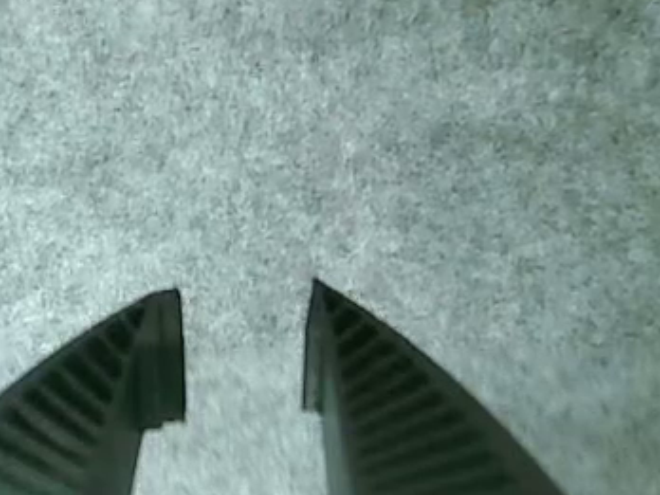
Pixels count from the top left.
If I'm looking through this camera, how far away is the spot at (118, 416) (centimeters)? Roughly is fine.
approx. 10 cm
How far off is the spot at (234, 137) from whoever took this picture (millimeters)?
approx. 221 mm
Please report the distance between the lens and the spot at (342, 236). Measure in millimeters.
approx. 233 mm
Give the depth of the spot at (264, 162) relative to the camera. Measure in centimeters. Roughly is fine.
approx. 22 cm
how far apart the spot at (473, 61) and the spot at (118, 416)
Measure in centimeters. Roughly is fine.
approx. 15 cm
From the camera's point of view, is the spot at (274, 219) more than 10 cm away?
yes
